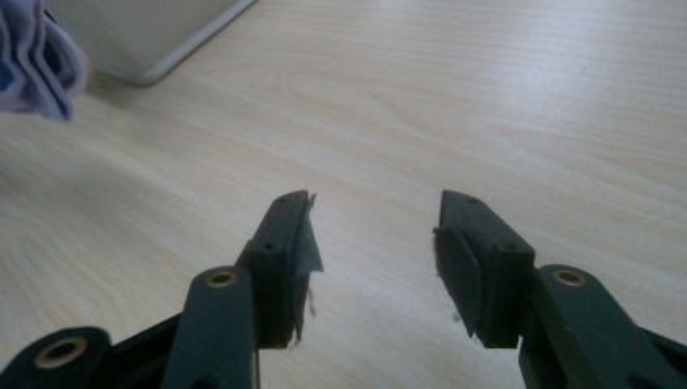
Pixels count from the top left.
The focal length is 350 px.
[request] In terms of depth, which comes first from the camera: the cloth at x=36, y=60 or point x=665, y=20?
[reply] The cloth at x=36, y=60
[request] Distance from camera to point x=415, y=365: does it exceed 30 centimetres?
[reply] No
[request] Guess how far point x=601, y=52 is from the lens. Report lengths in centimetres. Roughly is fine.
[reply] 21 centimetres
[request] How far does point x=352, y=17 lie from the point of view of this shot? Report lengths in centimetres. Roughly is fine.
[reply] 30 centimetres
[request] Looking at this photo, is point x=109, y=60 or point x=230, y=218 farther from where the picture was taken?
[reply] Point x=109, y=60
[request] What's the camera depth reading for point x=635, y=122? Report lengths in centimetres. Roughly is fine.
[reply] 18 centimetres
